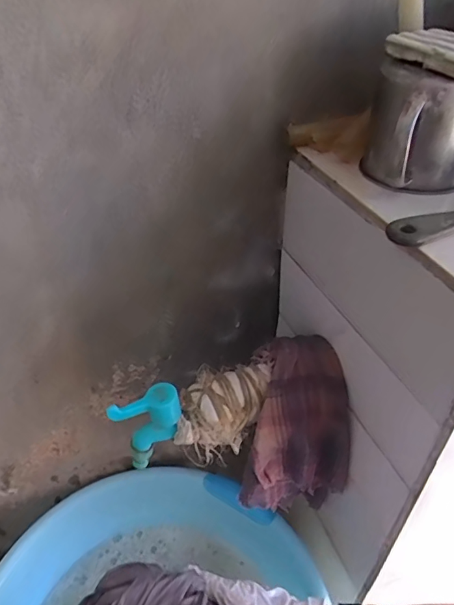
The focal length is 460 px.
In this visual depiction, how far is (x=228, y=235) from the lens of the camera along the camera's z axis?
19.82 inches

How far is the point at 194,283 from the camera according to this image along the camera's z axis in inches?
21.32

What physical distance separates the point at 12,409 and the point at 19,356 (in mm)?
91

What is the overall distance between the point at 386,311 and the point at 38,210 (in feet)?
1.05

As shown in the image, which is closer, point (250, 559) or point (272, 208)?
point (272, 208)

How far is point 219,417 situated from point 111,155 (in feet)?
0.86

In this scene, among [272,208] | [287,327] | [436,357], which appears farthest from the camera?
[287,327]

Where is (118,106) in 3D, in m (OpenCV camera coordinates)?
(-0.091, -0.166, 0.390)

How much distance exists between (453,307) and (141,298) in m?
0.34

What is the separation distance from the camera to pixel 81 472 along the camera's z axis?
0.68 metres

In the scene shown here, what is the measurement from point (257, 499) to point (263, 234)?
11.87 inches

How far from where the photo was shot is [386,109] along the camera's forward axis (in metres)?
0.38

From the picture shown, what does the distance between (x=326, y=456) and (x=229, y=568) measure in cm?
33.4

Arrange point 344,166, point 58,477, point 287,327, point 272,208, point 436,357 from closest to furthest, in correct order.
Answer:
point 436,357 < point 344,166 < point 272,208 < point 287,327 < point 58,477

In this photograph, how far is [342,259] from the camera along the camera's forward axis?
1.384 ft

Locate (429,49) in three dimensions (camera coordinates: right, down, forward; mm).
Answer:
(149, -185, 339)

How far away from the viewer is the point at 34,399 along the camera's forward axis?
55.5 cm

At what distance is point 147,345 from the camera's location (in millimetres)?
572

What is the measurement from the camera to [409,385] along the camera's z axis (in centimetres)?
37.0

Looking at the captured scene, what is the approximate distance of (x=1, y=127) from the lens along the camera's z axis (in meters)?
0.37

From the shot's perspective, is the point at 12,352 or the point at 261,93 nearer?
the point at 261,93

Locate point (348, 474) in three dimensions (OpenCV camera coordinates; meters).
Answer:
(0.136, 0.191, 0.514)

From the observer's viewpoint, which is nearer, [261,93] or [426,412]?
[426,412]
